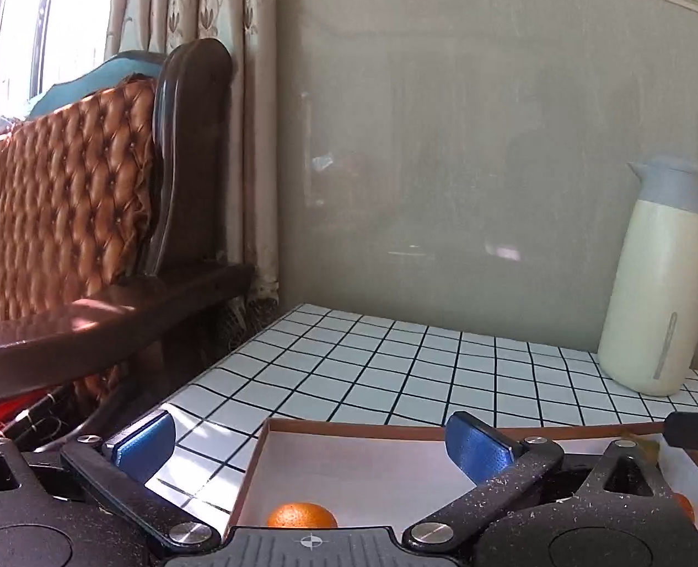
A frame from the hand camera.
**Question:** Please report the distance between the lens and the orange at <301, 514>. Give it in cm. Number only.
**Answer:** 18.3

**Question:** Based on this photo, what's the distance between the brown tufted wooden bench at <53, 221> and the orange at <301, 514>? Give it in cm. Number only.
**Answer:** 58.7

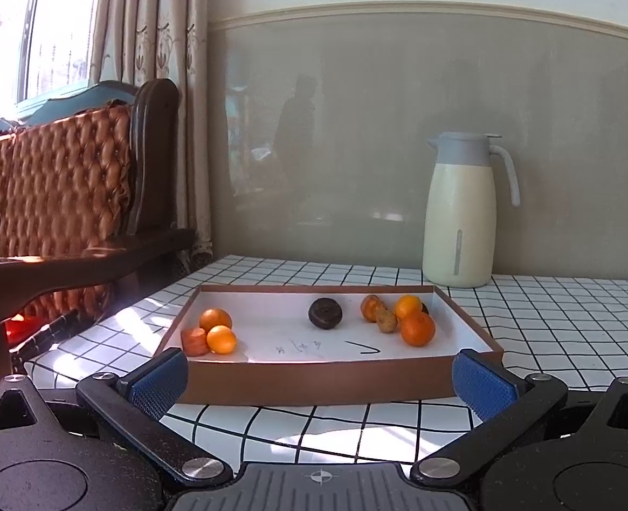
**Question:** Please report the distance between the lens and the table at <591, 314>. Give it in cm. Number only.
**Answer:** 52.5

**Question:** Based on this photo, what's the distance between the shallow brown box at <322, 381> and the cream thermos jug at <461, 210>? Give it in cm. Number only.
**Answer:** 43.5

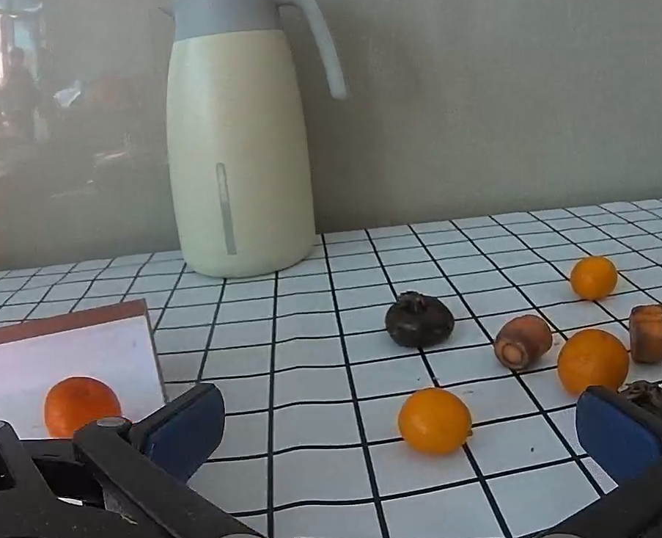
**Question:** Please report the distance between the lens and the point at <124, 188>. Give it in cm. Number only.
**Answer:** 59.4

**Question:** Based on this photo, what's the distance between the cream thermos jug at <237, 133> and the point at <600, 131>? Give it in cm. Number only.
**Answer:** 43.6

